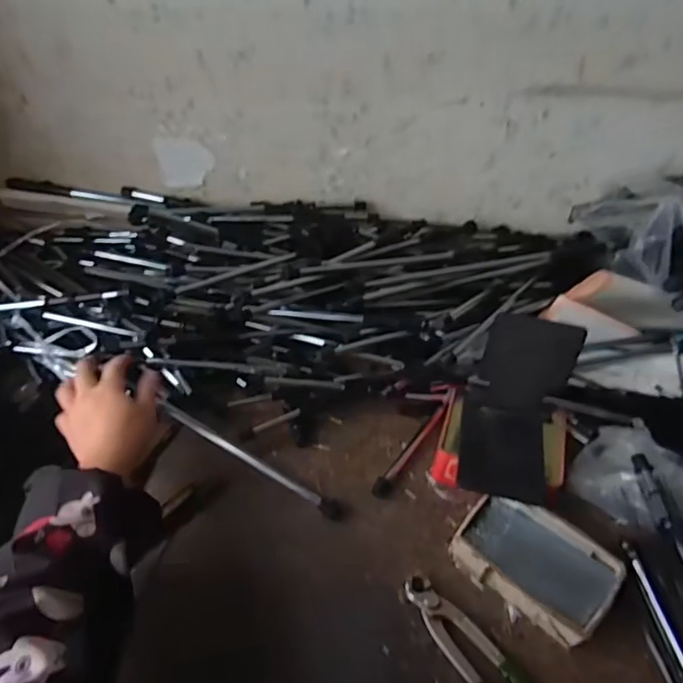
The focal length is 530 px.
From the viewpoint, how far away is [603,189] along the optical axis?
75.7cm

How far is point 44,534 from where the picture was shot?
0.332 m

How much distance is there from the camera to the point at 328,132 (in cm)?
70.9

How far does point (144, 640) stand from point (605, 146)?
0.769 metres

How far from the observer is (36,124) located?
28.22 inches

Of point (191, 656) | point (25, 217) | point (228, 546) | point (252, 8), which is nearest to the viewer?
point (191, 656)

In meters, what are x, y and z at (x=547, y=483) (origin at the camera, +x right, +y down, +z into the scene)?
(0.194, 0.137, 0.509)

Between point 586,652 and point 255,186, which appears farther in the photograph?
point 255,186

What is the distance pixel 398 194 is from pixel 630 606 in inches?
21.70

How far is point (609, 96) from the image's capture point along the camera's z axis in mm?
680

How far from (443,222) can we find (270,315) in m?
0.311

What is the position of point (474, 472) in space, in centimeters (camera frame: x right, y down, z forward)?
(13.1, 13.4, 53.4)

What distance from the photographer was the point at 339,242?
714 mm

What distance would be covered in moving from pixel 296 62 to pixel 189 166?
20.6 cm

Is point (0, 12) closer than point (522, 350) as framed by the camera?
No

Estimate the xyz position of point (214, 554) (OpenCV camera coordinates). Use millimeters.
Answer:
(-121, 203, 479)

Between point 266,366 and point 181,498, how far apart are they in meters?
0.176

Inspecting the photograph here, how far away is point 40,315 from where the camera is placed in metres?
0.607

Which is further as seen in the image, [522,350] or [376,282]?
[376,282]

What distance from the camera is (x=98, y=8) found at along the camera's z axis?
61.5 centimetres

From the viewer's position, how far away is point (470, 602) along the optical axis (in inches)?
18.61

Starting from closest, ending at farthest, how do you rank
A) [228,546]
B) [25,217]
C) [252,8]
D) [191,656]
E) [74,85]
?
1. [191,656]
2. [228,546]
3. [252,8]
4. [74,85]
5. [25,217]

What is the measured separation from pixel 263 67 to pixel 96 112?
24.0 cm
